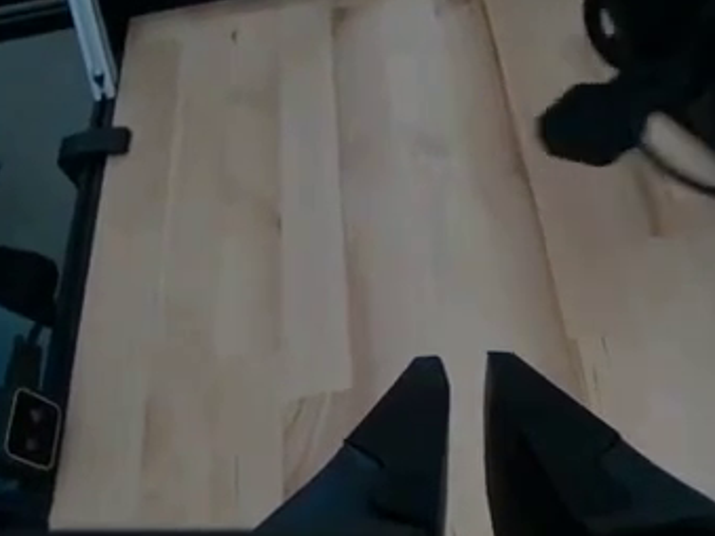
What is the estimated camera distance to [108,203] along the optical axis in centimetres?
55.2

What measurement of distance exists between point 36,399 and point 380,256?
23.9cm

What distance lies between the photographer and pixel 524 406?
8.4cm

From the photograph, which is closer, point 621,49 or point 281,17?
point 621,49

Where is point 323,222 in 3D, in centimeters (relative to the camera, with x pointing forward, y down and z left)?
(50.5, -3.3, 2.4)

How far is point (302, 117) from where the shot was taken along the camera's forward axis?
56.3cm

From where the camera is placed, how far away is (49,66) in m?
1.937

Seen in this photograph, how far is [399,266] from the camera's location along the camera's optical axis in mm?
474

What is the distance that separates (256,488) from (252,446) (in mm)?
26

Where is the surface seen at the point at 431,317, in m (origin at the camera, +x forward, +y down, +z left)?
(0.450, 0.032, -0.049)

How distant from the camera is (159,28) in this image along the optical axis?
0.655m

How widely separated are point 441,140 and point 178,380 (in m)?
0.261

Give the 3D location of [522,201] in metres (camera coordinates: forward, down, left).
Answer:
(0.483, -0.047, -0.117)

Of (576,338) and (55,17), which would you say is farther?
(55,17)

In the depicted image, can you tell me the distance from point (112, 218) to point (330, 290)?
7.61 inches

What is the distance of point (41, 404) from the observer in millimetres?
435

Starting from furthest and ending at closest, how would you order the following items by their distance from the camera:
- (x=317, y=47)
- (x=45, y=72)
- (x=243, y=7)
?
(x=45, y=72) → (x=243, y=7) → (x=317, y=47)

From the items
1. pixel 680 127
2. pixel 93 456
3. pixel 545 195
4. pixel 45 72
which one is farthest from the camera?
pixel 45 72

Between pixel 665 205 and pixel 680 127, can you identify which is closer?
pixel 680 127

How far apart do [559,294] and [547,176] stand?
9.6cm

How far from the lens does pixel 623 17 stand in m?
0.355

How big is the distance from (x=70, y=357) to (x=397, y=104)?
0.311 meters

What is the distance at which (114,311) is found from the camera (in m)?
0.498
